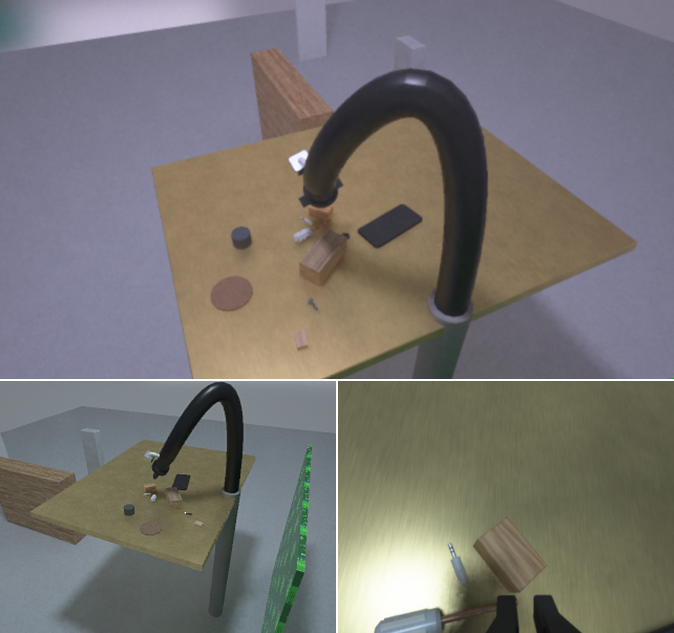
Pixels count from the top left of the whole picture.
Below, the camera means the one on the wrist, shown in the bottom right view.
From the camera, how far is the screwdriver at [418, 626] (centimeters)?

13.7 centimeters

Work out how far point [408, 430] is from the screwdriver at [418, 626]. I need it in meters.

0.183 meters

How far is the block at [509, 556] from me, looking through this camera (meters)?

0.164 meters

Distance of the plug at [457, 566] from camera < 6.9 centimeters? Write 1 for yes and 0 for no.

0

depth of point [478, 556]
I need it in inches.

7.4 inches

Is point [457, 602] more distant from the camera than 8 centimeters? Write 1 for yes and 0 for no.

1

